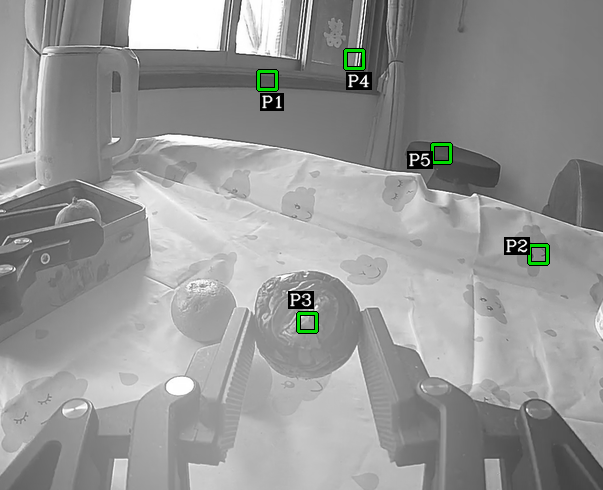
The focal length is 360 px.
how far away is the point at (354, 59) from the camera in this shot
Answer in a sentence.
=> Its depth is about 7.0 feet.
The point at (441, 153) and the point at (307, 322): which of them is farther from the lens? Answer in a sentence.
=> That's the point at (441, 153).
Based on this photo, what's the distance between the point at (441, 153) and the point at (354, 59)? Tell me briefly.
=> Around 2.8 feet.
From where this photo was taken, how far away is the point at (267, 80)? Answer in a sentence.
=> That's 5.1 feet.
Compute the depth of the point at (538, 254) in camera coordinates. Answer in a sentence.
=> I'd estimate 1.1 feet.
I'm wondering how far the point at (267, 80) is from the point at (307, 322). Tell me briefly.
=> Straight line: 5.5 feet.
